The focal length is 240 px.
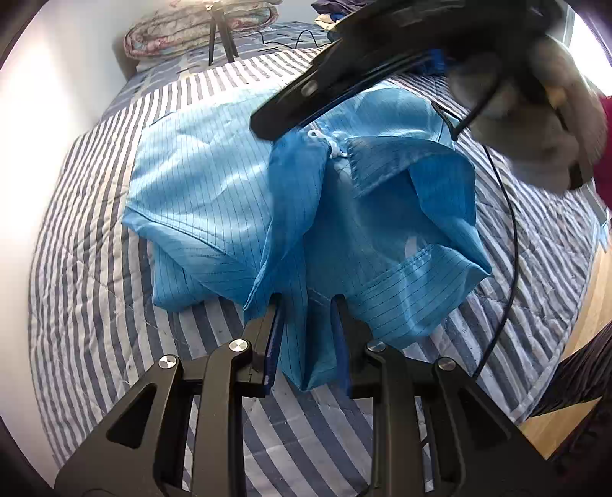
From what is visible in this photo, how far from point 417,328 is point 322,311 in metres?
0.06

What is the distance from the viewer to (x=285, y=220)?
0.13 m

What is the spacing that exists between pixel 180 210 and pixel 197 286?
6.5 cm

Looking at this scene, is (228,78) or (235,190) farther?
(228,78)

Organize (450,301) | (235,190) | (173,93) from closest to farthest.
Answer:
(450,301) < (235,190) < (173,93)

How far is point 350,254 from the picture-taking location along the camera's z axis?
0.486 feet

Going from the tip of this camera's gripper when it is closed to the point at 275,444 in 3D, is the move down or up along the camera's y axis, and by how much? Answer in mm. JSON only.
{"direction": "down", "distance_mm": 86}

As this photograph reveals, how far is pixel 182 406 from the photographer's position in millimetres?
54

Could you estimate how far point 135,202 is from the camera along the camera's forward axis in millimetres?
168

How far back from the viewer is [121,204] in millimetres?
209

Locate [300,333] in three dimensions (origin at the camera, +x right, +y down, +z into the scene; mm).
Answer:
(-3, 49, 122)

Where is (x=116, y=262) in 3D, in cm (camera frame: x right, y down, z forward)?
(-18.3, 1.8, 17.1)

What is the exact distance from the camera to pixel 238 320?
145 mm

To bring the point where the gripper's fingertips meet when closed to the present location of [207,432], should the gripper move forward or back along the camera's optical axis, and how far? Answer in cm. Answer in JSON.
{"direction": "back", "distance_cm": 9.1}

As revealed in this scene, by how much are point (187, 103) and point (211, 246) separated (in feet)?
1.15

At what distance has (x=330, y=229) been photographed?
0.511 ft

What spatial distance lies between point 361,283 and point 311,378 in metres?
0.07

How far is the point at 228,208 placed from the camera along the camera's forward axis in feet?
0.52

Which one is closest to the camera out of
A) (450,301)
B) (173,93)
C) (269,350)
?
(269,350)

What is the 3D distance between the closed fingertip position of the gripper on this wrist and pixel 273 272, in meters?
0.03

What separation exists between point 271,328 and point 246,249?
6.3cm

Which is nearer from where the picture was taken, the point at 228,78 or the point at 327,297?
the point at 327,297

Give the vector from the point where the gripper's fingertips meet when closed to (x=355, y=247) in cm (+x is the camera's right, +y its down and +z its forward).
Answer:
(3.2, -3.3, 1.8)

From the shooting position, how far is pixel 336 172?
159 mm

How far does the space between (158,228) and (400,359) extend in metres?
0.17

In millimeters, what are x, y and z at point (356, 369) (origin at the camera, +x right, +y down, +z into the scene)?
(16, 41, 68)

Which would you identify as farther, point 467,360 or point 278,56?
point 278,56
